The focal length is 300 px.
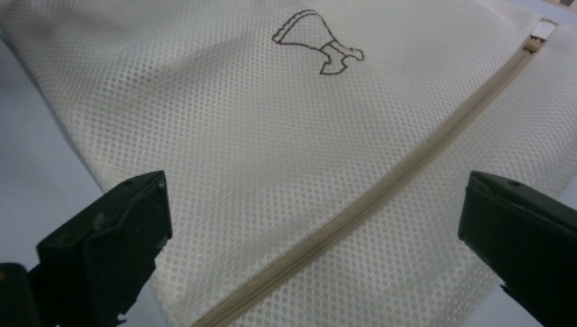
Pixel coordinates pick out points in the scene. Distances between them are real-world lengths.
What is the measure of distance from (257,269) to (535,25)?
33.5 cm

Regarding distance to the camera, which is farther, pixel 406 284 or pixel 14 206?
pixel 14 206

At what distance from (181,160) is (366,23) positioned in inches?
7.91

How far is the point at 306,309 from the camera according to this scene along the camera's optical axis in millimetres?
139

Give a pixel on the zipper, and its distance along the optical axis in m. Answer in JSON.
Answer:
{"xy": [381, 198], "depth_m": 0.169}

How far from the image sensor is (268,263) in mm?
148

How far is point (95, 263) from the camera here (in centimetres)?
5.9

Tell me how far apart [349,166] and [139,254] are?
0.433ft

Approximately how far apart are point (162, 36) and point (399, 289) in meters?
0.227

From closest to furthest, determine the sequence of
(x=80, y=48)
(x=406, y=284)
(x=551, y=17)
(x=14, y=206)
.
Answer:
(x=406, y=284) < (x=14, y=206) < (x=80, y=48) < (x=551, y=17)

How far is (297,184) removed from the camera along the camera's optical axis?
17.4 cm

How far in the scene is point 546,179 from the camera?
176 mm

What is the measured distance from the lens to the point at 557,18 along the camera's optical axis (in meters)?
0.295

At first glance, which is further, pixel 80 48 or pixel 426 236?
pixel 80 48

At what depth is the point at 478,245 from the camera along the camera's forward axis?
8.2 centimetres

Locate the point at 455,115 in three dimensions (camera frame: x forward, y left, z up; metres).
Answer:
(0.201, -0.115, 0.034)

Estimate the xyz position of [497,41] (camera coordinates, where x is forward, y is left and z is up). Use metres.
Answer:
(0.257, -0.185, 0.108)

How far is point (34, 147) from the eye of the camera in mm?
195
